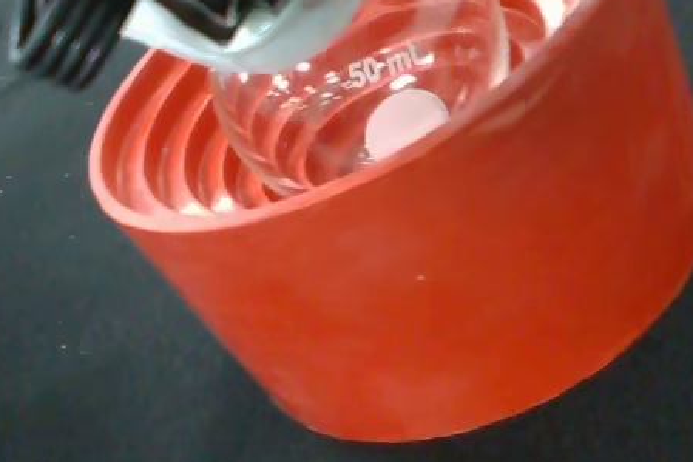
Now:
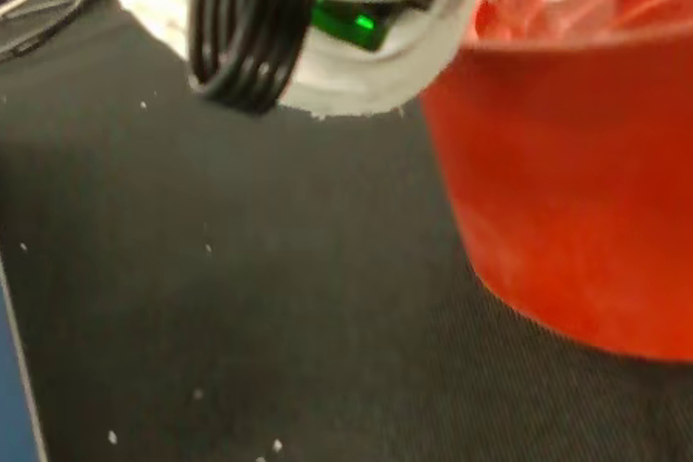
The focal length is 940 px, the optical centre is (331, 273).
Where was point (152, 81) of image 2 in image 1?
[6, 165]
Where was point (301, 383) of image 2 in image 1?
out of view
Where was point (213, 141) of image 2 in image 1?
[65, 227]
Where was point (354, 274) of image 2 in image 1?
[193, 357]
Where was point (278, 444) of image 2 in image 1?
out of view
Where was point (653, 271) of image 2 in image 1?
[406, 352]
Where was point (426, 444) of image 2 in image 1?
out of view
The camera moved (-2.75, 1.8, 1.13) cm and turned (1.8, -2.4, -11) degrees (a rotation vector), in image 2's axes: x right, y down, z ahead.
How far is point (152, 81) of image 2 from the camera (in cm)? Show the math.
Match in image 1: (6, 165)
Lens distortion: small
Corrected for the turn = (6, 165) rotated by (-1.8, 2.4, 11) degrees = (74, 141)
Parallax in x = 74 − 152 = -78 px
Pixels from centre = 74 − 331 = -257 px
Depth = (focal length × move right − pixels from centre × move ahead) / parallax = (940 × (-2.75) − (-257) × 1.13) / (-78) = (-2585 − (-290.41)) / (-78) = -2294.59 / (-78) = 29.4 cm
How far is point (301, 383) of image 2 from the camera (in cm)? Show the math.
Match in image 1: out of view, so can't triangulate
Depth ≈ 15.7 cm
